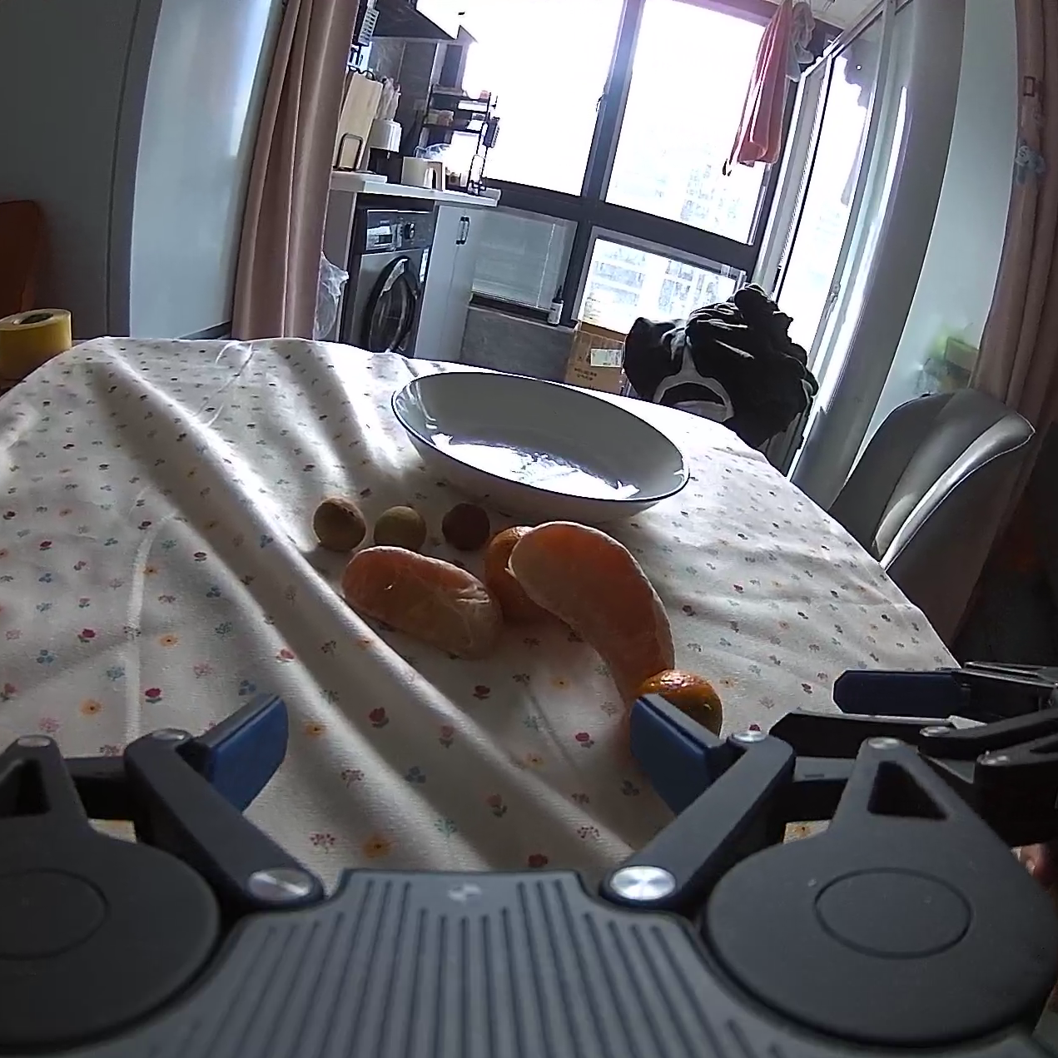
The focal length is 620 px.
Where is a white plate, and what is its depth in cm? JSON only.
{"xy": [540, 449], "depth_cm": 46.4}
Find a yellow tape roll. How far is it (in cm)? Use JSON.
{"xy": [36, 335], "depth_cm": 44.0}
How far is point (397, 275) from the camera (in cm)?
189.7
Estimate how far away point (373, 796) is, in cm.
19.6
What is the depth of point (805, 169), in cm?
173.1
